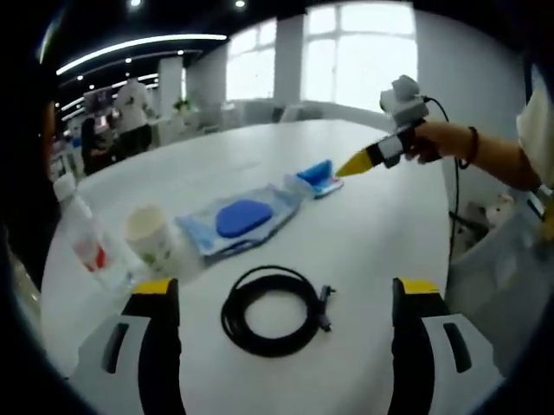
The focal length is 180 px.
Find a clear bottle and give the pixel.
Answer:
[85, 245]

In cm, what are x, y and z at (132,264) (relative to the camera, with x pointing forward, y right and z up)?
(20.6, -24.2, -9.8)

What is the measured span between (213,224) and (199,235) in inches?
1.47

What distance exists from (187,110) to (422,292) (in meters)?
3.54

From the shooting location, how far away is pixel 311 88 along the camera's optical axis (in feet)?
8.03

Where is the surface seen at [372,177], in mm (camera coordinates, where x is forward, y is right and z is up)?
(521, 274, 80)

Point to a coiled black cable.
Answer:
(228,317)

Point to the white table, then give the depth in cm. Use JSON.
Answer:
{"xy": [380, 233], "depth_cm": 30.3}

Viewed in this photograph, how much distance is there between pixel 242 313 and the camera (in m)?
0.18

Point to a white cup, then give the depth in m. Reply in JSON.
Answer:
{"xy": [153, 237], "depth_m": 0.172}

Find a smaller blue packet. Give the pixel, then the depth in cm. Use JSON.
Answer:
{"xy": [317, 177], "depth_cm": 43.1}

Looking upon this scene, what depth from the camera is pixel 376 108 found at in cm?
191.6

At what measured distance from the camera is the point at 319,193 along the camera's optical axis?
0.40 m

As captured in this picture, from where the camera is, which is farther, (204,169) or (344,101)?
(344,101)

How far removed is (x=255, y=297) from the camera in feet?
0.65

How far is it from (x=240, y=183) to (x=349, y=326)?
381mm

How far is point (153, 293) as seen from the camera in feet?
0.22

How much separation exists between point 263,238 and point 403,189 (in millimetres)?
440

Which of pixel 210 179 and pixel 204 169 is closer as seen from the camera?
pixel 210 179

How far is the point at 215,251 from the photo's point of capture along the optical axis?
239mm

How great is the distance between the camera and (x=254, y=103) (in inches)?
89.83

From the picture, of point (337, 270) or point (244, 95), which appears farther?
point (244, 95)
